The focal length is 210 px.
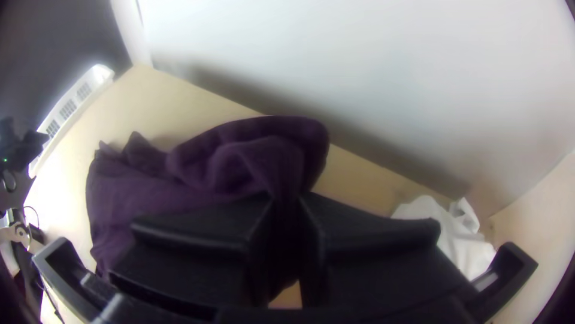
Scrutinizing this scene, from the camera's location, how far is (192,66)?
0.799 m

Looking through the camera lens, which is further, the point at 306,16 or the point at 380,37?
the point at 306,16

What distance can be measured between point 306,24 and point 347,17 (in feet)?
0.342

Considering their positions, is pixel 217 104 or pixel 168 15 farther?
pixel 168 15

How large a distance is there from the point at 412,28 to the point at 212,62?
669 millimetres

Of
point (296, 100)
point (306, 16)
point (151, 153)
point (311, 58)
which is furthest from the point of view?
point (296, 100)

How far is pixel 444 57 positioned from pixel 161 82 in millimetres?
710

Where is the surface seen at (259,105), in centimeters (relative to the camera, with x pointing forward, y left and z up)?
(74.4, 10.6, 11.8)

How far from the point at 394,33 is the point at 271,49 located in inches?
13.02

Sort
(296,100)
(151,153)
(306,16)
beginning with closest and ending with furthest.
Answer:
1. (151,153)
2. (306,16)
3. (296,100)

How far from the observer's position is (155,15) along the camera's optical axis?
0.688 metres

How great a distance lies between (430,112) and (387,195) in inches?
9.93

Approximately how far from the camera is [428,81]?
0.363 m

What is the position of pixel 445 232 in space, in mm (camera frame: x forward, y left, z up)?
(212, -232, -140)

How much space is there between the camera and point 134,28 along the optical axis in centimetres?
87.2

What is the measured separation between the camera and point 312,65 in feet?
1.665

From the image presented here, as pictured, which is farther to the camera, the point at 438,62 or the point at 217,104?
the point at 217,104

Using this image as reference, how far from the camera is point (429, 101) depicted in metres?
0.393

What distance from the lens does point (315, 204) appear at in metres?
0.072

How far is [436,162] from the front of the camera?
19.40 inches

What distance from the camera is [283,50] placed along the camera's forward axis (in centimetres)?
52.0

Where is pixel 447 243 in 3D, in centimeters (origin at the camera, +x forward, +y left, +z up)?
(20.2, -23.1, -15.4)

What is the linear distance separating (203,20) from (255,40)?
0.757 feet
